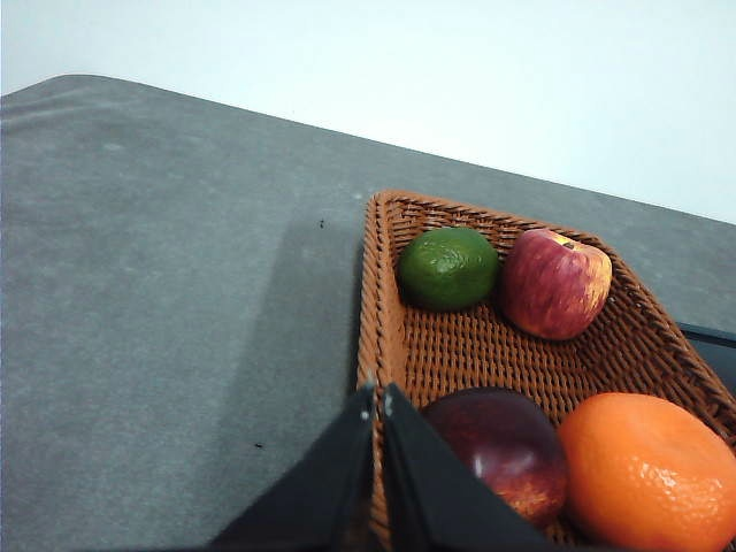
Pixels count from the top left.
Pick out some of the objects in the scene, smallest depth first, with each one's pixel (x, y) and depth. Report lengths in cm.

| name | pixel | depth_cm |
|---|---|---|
| red apple | [501, 436] | 19.9 |
| orange fruit | [645, 473] | 20.6 |
| brown wicker basket | [634, 345] | 33.3 |
| red apple | [553, 285] | 33.5 |

